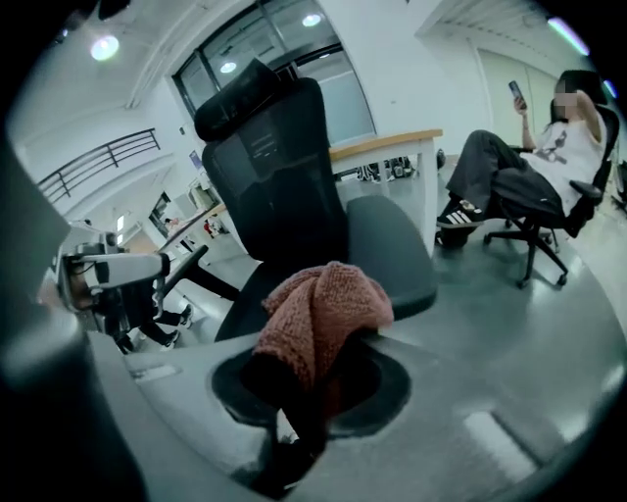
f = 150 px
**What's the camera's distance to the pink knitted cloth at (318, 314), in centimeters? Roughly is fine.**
The depth is 7 cm.

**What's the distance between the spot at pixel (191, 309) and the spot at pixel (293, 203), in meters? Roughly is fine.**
roughly 1.88 m

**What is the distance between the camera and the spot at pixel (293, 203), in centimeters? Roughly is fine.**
46 cm, roughly.

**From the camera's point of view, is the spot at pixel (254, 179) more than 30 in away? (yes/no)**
No.

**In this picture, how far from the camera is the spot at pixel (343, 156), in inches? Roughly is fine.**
16 in.

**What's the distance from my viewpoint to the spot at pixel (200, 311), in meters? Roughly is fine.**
It's roughly 1.33 m from the lens.

